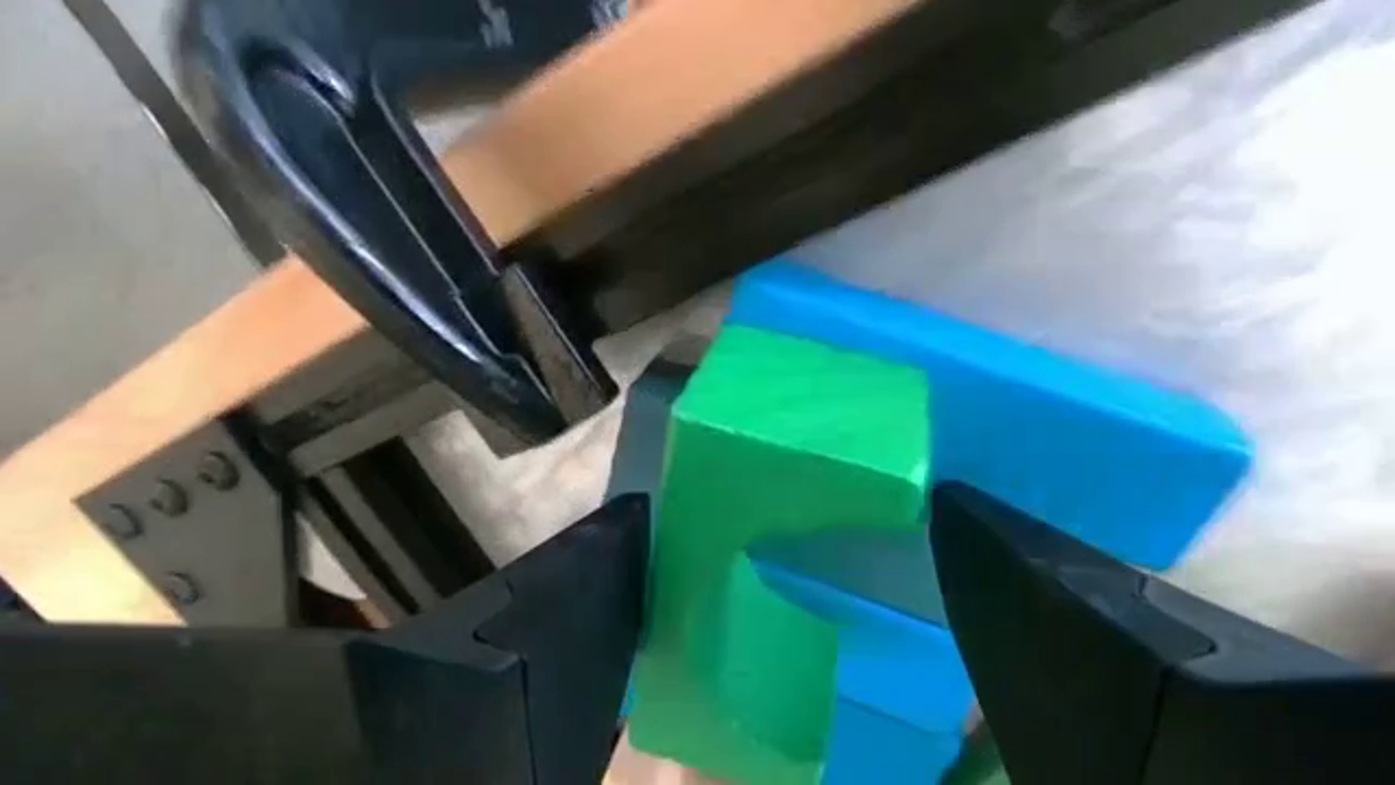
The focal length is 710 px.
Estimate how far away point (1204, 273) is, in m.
0.096
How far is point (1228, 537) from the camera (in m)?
0.110
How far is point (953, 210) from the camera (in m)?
0.101
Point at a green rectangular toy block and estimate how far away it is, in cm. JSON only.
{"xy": [801, 415], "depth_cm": 8.9}
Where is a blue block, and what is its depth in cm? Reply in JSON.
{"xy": [1106, 454], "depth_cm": 9.6}
